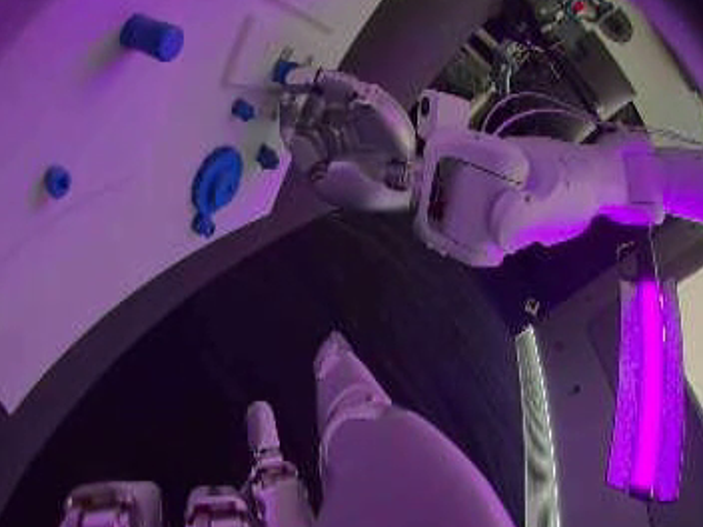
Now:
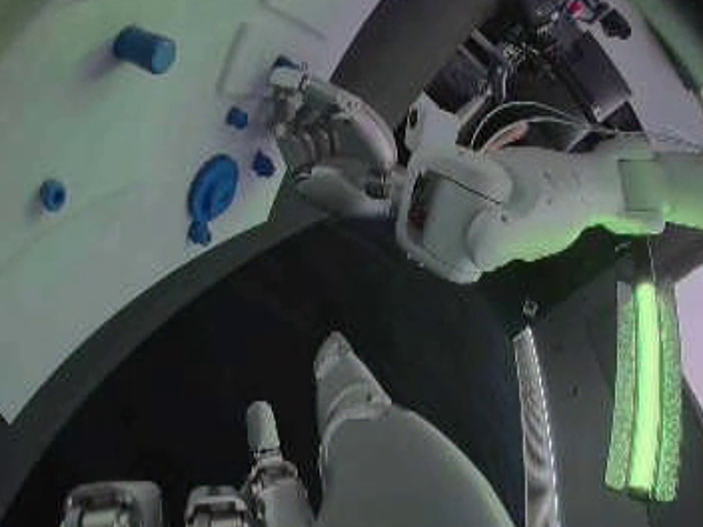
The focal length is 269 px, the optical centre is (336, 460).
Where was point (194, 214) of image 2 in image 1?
[198, 206]
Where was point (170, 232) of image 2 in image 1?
[173, 223]
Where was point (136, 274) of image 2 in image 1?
[138, 266]
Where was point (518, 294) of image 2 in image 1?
[519, 294]
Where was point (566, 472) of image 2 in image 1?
[566, 471]
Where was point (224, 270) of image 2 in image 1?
[227, 264]
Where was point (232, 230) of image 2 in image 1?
[235, 223]
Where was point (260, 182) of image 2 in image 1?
[264, 175]
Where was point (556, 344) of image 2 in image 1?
[557, 343]
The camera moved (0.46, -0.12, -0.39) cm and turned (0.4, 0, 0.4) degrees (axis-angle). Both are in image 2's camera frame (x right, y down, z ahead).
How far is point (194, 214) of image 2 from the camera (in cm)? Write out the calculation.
Match in image 1: (198, 206)
Lens distortion: too large to triangulate
Depth ≈ 20.4 cm
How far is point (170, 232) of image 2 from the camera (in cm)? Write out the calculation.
Match in image 1: (173, 223)
Lens distortion: too large to triangulate
Depth ≈ 20.2 cm
